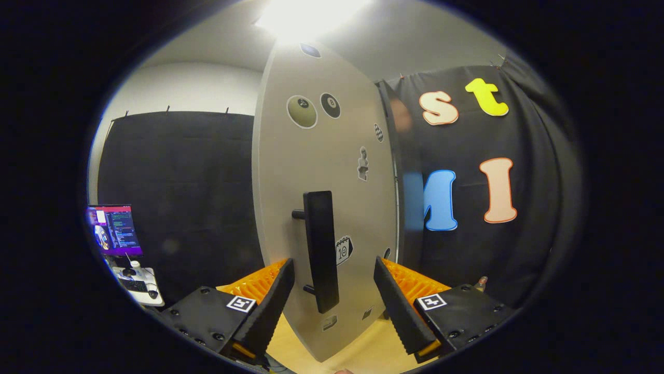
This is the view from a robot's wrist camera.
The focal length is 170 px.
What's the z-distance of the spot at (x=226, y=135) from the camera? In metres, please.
1.007 metres
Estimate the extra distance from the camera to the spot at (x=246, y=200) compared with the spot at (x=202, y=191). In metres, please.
0.221 metres
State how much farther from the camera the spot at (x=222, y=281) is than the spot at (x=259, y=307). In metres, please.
0.731 metres
